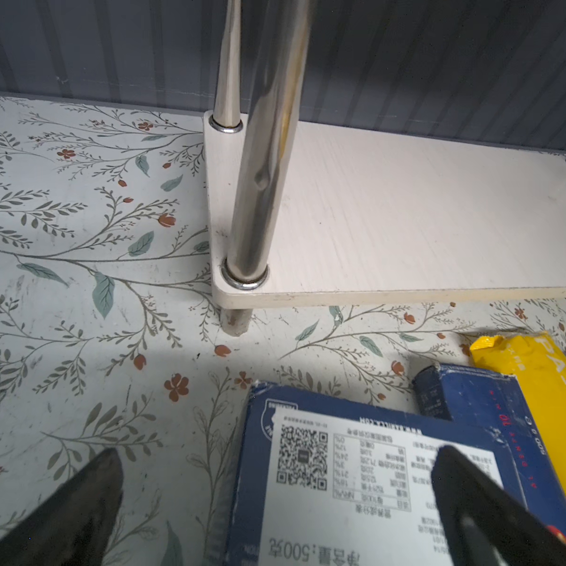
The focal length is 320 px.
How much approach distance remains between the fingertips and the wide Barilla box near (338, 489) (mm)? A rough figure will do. 21 mm
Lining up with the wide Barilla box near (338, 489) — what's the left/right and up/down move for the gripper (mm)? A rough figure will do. right by 27 mm; down by 44 mm
